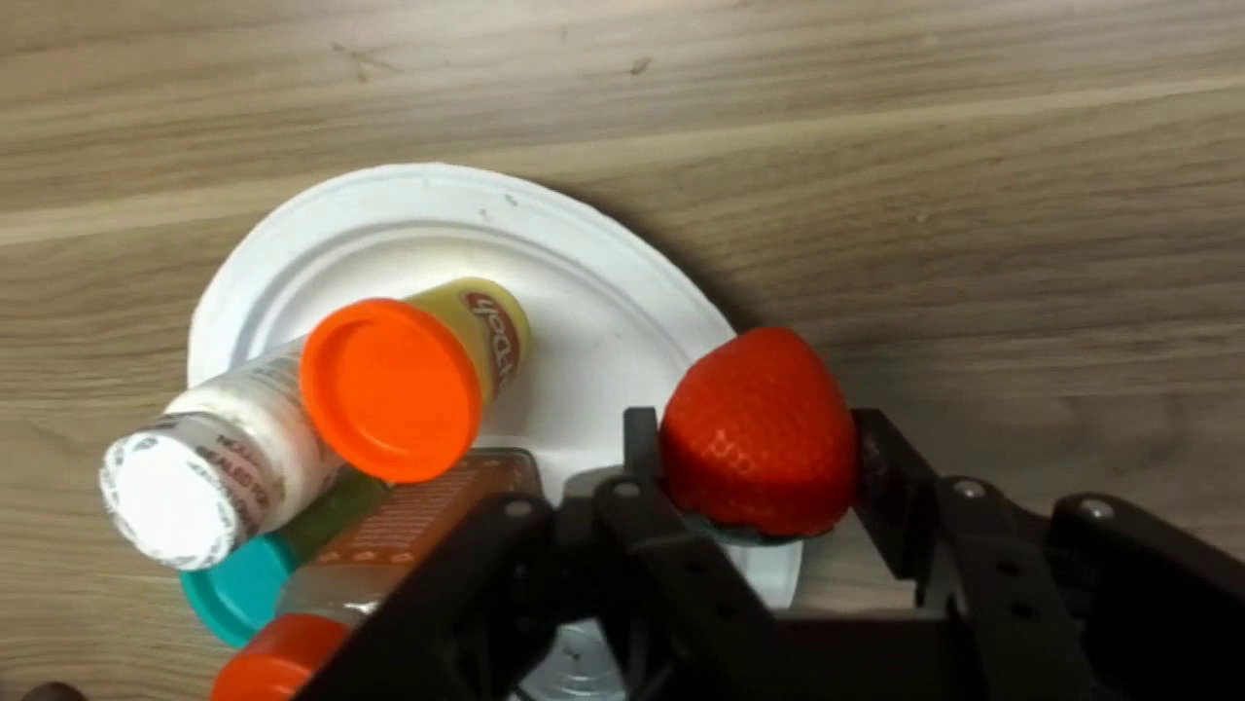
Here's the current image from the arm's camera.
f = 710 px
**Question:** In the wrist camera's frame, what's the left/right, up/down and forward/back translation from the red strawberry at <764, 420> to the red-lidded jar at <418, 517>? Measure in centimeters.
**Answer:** left by 8.8, down by 3.4, forward by 6.0

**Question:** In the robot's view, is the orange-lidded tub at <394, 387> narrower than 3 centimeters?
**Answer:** No

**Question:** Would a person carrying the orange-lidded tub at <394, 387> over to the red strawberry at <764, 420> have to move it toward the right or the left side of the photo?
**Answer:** right

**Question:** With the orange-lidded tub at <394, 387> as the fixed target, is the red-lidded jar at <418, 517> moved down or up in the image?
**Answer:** up

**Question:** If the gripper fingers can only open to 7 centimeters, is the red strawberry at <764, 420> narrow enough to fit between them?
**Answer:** Yes

